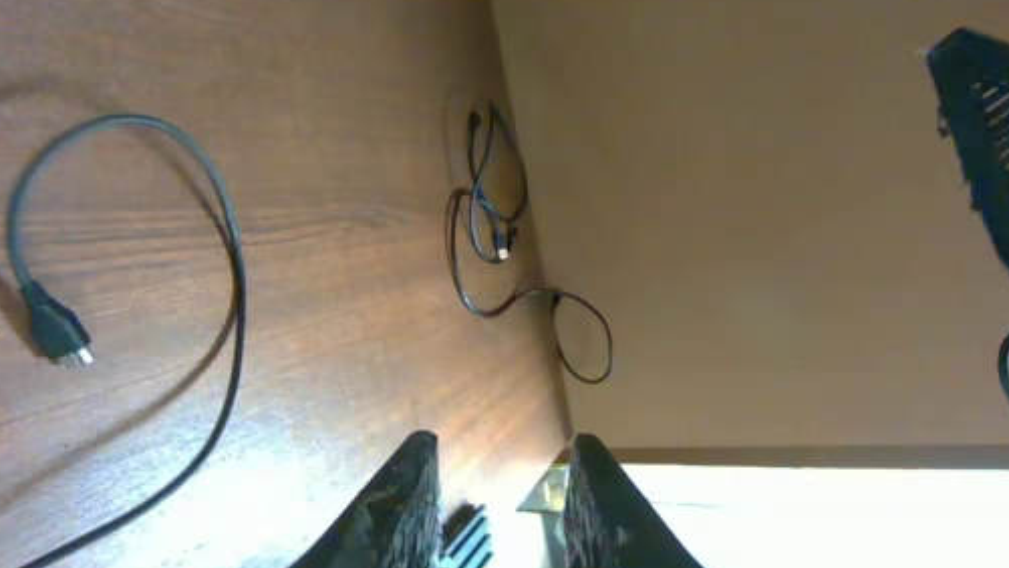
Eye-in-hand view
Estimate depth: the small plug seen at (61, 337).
35.7 cm

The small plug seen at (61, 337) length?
4.9 cm

